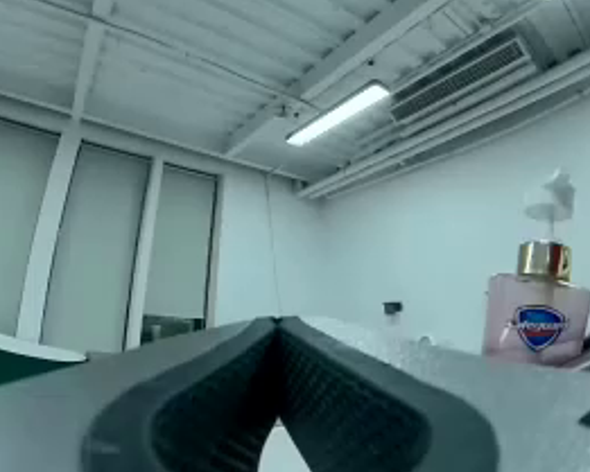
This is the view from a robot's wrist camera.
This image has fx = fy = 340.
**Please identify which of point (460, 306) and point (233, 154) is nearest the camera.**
point (460, 306)

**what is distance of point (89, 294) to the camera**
10.6 feet

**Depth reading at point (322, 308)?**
15.5 feet

